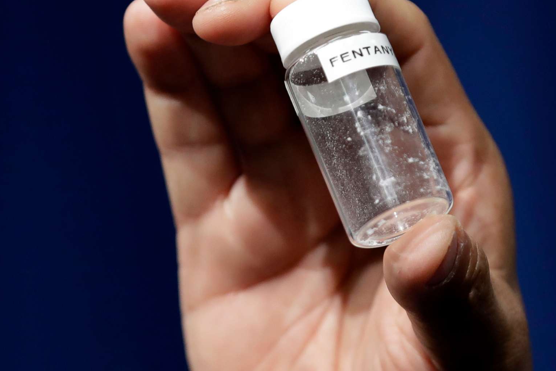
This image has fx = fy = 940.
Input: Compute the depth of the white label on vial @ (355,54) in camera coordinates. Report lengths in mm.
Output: It's about 198mm away.
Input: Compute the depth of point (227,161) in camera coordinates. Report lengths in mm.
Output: It's about 262mm away.
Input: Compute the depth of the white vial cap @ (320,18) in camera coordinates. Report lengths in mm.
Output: It's about 202mm away.
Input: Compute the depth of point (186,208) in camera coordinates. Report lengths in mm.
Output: It's about 269mm away.
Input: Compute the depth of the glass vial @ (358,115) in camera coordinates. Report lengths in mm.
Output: It's about 204mm away.
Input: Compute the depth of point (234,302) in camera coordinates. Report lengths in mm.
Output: It's about 270mm away.
